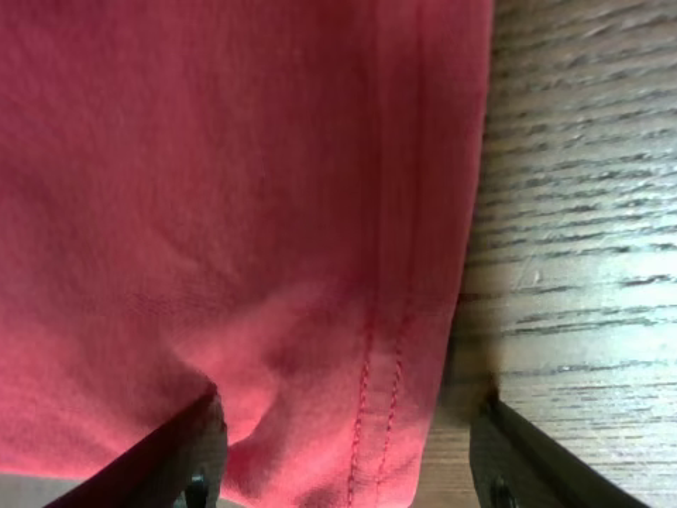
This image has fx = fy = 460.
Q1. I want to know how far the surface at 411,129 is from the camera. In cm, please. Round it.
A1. About 6 centimeters.

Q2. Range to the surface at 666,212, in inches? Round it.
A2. About 3 inches.

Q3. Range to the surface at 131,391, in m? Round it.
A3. About 0.10 meters.

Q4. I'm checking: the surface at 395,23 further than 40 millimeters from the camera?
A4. Yes.

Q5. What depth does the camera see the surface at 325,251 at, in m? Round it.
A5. About 0.08 meters.

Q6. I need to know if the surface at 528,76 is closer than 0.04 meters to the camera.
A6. No.

